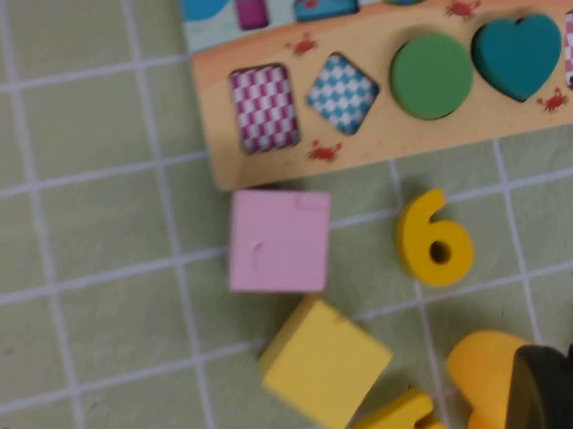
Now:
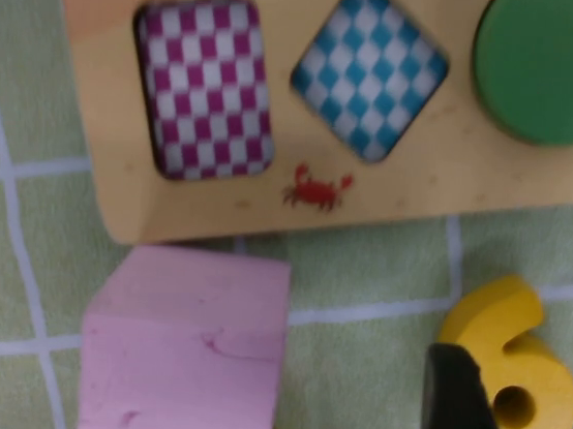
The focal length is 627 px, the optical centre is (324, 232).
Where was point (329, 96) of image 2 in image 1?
[324, 108]
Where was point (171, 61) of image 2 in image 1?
[245, 99]
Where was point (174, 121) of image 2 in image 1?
[247, 127]
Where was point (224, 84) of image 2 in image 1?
[272, 107]
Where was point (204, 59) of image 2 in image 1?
[261, 96]
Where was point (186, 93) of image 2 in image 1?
[253, 113]
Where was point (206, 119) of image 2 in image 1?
[263, 125]
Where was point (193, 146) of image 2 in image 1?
[258, 139]
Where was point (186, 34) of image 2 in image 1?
[252, 85]
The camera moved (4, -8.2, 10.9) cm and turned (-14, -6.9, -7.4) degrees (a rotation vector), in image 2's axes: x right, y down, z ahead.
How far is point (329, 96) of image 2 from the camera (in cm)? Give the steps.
Match in image 1: (324, 108)
Lens distortion: small
Corrected for the turn = (324, 108) rotated by (14, 6.9, 7.4) degrees = (431, -58)
Parallax in y = -58 - 96 = -154 px
Pixels from centre = -58 - 232 = -290 px
Depth = (focal length * move down - pixels from centre * move ahead) / parallax = (627 * (-8.2) - (-290) * 10.9) / (-154) = (-5141.4 - (-3161)) / (-154) = -1980.4 / (-154) = 12.9 cm
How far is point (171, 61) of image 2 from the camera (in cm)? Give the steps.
Match in image 1: (245, 99)
Lens distortion: small
Corrected for the turn = (245, 99) rotated by (14, 6.9, 7.4) degrees = (347, -77)
Parallax in x = 347 - 171 = 176 px
Pixels from centre = 347 - 324 = 23 px
Depth = (focal length * move right - pixels from centre * move ahead) / parallax = (627 * 4 - 23 * 10.9) / 176 = (2508 - 250.7) / 176 = 2257.3 / 176 = 12.8 cm
